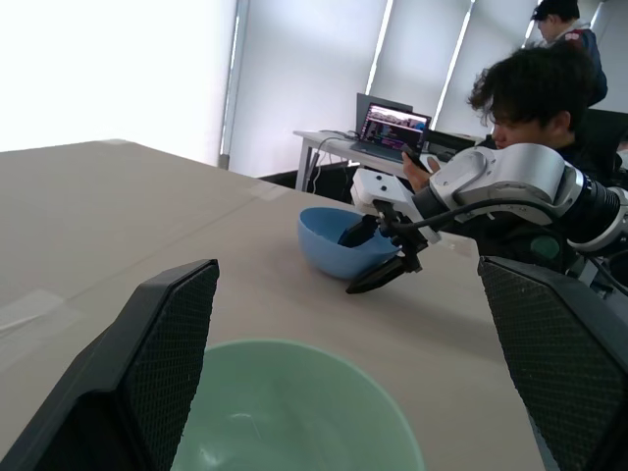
Operator: Depth to the spot at (276, 381), please. (in centimetres) Roughly is fine.
Robot: Looks like 26cm.
Operator: From this vantage point, how far off is the blue bowl located at (329, 257) (centimetres)? Roughly is fine.
Robot: Somewhere near 43cm.
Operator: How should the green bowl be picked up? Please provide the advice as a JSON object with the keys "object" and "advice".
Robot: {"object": "green bowl", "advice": "Grasp the rim gently with one finger inside and one outside, then lift it while keeping it level."}
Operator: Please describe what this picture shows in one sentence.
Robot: The picture shows a green bowl and a blue bowl on a covered table, with a robotic arm reaching towards the blue bowl and people and a laptop in the background.
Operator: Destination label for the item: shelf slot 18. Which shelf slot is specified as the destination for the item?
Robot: The specified destination is shelf slot 18.
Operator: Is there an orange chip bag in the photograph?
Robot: No, there is no orange chip bag in the photograph.
